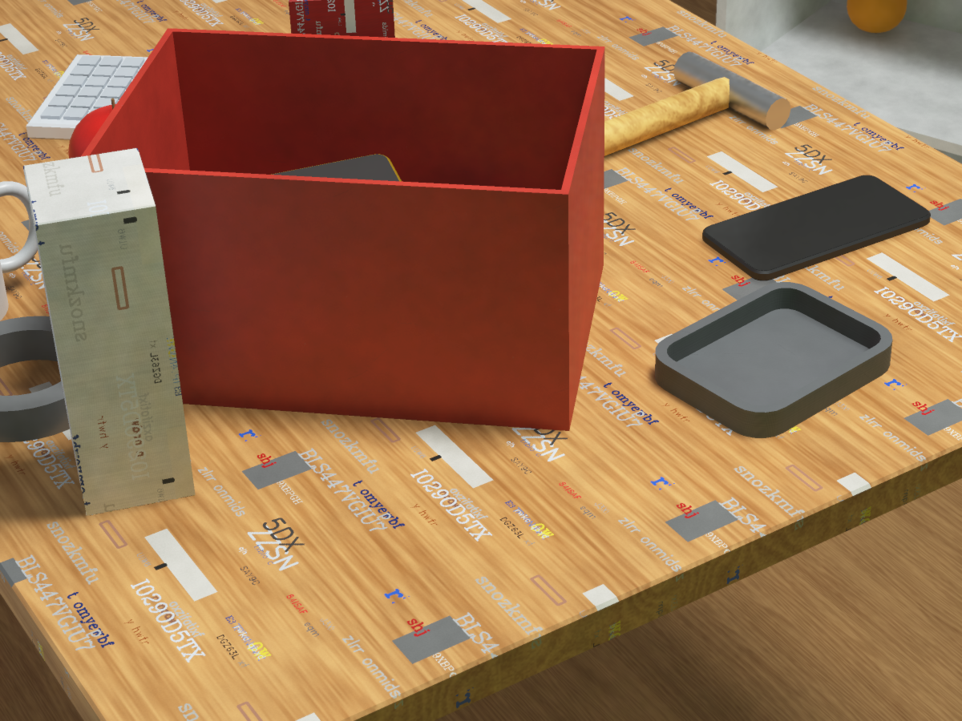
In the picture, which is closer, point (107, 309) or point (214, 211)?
point (107, 309)

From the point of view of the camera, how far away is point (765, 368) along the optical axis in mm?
1297

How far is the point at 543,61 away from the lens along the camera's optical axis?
1.327 m

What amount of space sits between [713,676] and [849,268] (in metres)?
0.826

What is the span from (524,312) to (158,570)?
0.266 metres

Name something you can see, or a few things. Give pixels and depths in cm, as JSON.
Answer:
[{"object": "tray", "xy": [773, 359], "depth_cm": 130.5}]

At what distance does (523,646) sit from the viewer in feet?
3.585

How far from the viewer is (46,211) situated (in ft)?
3.578

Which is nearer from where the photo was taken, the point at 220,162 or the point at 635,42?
the point at 220,162

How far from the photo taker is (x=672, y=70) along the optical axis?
5.478 feet

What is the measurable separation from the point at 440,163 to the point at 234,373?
0.226 m

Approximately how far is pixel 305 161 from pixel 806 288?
0.358m

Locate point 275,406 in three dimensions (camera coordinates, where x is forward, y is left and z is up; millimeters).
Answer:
(1277, 132, -30)

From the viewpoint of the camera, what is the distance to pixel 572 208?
3.888 feet

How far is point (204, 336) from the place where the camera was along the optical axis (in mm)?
1255

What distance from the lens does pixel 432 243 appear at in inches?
46.82

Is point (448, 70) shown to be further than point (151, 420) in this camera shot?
Yes

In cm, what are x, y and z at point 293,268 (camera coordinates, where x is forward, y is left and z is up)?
(121.5, 11.5, 5.6)
